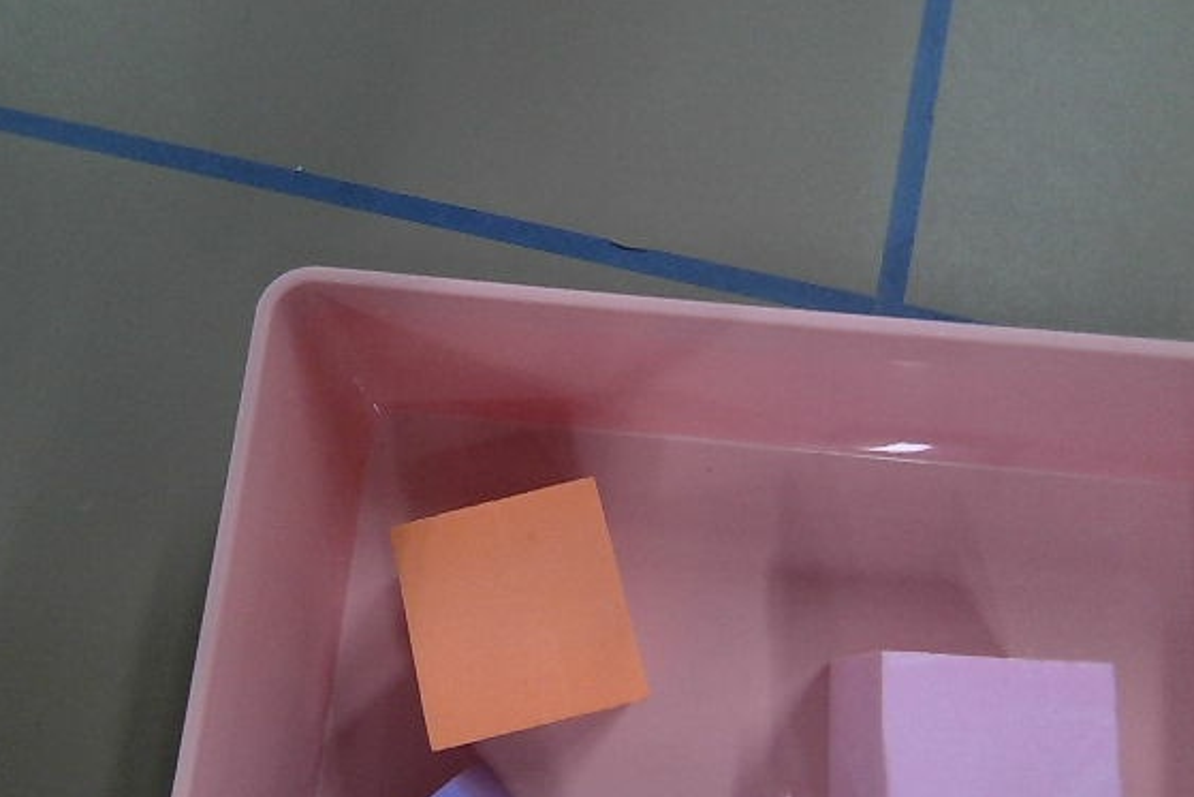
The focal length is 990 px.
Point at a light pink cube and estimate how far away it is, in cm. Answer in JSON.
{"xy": [977, 770], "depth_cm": 26.2}
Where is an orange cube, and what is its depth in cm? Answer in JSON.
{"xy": [515, 607], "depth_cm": 28.0}
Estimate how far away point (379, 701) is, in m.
0.334
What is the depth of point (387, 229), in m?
0.375
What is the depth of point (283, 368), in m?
0.273
